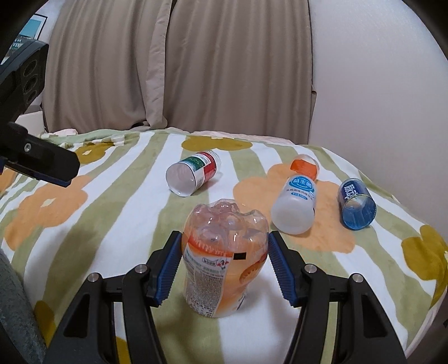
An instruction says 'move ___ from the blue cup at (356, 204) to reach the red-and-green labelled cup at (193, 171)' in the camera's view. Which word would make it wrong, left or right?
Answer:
right
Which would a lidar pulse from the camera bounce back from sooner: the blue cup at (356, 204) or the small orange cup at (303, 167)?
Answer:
the blue cup
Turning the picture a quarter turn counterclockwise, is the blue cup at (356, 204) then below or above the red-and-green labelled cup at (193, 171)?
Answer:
above
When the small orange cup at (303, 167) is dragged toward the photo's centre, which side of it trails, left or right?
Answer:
right
